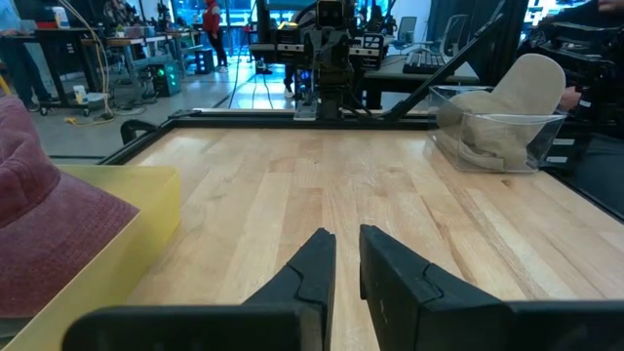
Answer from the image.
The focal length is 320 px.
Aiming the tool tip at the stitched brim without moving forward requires 21 centimetres to the left and 7 centimetres down.
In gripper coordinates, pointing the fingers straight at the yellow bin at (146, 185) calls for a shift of 21 centimetres to the left and 8 centimetres down.
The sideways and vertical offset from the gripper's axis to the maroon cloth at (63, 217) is 22 centimetres to the left and 6 centimetres down.
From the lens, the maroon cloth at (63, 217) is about 26 centimetres away.
